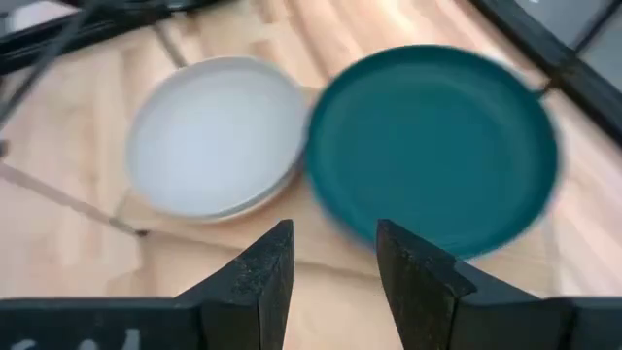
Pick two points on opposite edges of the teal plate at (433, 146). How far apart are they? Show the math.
Physical size ≈ 19.7 cm
Edges: (309, 128), (558, 169)
Size in the image = √((558 − 309)² + (169 − 128)²) = 252 px
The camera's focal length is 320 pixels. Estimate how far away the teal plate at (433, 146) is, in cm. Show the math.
Distance from the camera = focal length × physical size ÷ size in the image = 320 × 19.7 ÷ 252 = 25.0 cm
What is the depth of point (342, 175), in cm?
27.8
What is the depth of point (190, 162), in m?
0.341
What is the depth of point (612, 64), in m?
0.376
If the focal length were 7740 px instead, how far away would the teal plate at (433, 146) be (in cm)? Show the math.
Distance from the camera = focal length × physical size ÷ size in the image = 7740 × 19.7 ÷ 252 = 605.1 cm
